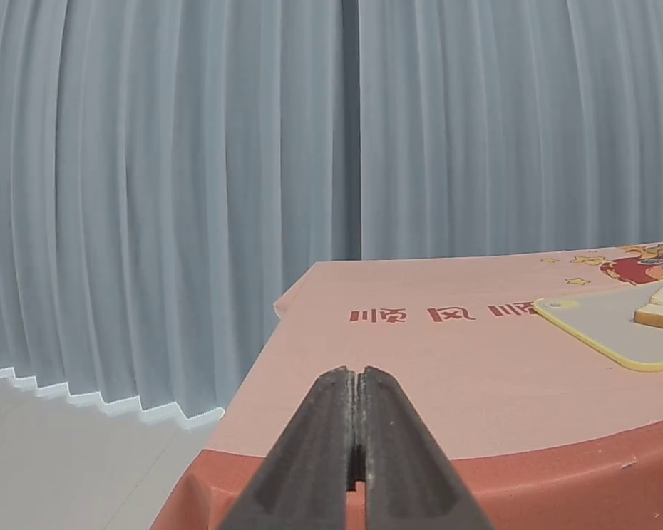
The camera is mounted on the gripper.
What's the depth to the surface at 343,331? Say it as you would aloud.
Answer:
forty centimetres
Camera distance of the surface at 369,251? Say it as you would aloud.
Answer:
one hundred twenty centimetres
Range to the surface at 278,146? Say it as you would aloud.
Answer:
one hundred sixteen centimetres
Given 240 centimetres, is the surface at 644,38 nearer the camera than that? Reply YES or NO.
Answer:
YES
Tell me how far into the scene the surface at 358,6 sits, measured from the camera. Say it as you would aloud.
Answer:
one hundred three centimetres
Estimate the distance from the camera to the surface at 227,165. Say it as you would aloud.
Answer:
one hundred twenty-one centimetres
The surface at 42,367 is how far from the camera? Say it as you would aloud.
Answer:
one hundred forty-six centimetres
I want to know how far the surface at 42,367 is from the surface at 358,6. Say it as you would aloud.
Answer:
two hundred one centimetres
